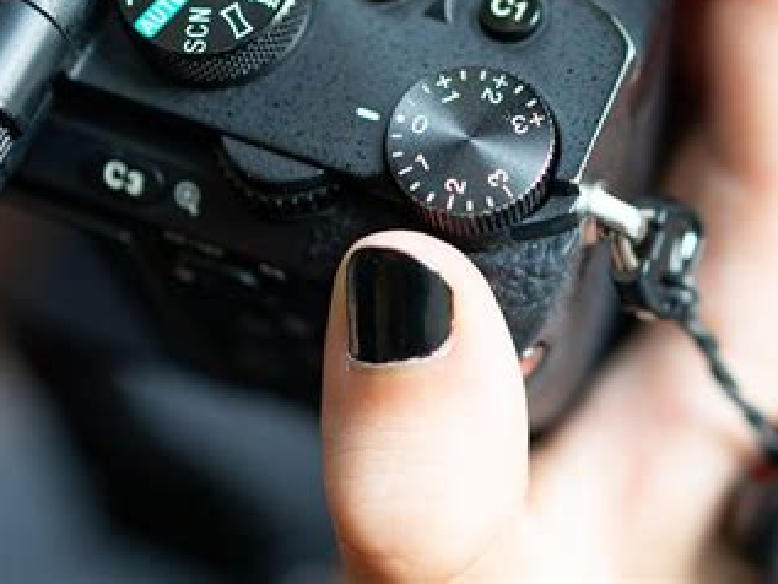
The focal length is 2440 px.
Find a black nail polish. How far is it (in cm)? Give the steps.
Pixel: (393, 307)
Edges: (364, 249), (420, 357)
Span in pixels = √((420 − 364)² + (357 − 249)²) = 122 px
Real span ≈ 1.3 cm
Distance = focal length × real span / span in pixels = 2440 × 1.3 / 122 = 26.0 cm
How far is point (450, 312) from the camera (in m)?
0.255
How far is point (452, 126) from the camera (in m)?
0.263
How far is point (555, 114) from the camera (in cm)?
26.6
